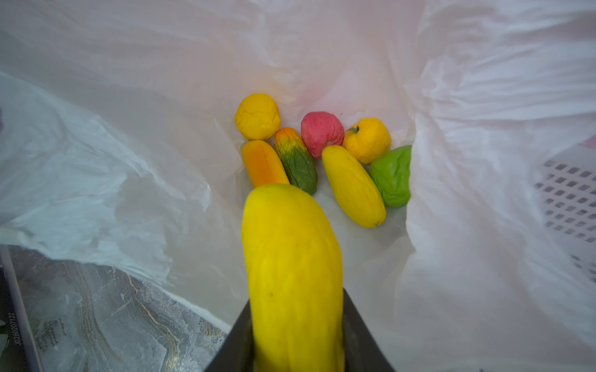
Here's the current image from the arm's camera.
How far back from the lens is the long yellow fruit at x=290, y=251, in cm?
About 7cm from the camera.

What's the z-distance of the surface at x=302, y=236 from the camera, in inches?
The depth is 3in.

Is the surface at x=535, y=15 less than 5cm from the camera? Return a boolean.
False

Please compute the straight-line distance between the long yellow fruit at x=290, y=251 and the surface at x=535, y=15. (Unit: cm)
11cm

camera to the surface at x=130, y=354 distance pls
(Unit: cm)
The surface at x=130, y=354 sits about 23cm away.

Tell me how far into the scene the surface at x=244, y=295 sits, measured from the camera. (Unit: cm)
Looks like 16cm.

